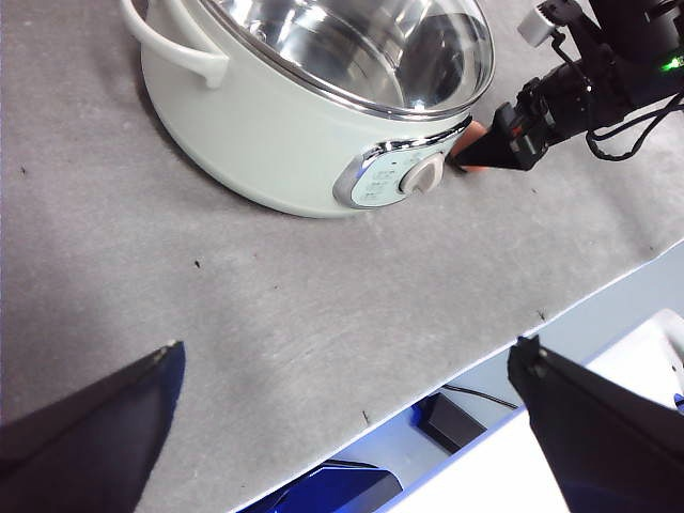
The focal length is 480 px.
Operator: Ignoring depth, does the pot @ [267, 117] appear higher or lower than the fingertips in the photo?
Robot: Higher.
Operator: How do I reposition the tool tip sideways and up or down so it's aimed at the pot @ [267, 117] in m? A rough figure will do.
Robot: 0.05 m left, 0.05 m up.
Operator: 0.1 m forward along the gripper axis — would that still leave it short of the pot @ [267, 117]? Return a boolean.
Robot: True
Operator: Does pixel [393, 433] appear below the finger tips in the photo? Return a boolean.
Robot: True.
